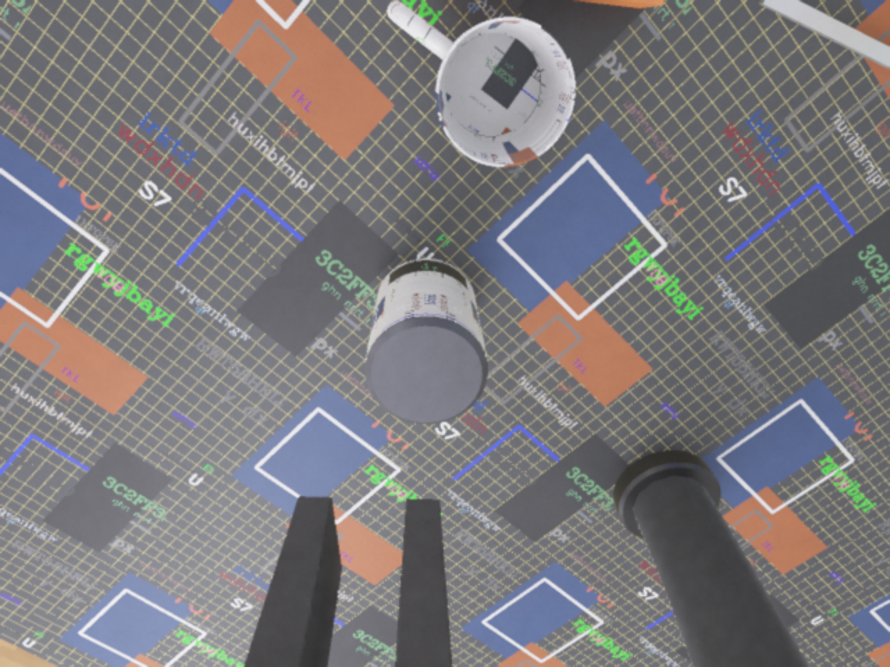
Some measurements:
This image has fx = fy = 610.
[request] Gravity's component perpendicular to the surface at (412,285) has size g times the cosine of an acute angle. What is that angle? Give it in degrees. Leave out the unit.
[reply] 90
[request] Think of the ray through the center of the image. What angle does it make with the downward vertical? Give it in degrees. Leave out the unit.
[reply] 26
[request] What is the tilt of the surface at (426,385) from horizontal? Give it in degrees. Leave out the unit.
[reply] 0
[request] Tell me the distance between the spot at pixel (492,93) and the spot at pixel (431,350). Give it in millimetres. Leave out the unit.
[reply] 173
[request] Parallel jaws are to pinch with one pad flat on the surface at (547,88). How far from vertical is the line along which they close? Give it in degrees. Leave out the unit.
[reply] 81
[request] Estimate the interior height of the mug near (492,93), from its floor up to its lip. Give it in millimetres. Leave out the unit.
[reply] 67
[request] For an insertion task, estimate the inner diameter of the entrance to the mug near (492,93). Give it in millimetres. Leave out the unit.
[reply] 73
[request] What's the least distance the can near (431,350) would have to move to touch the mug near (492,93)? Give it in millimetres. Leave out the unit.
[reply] 84
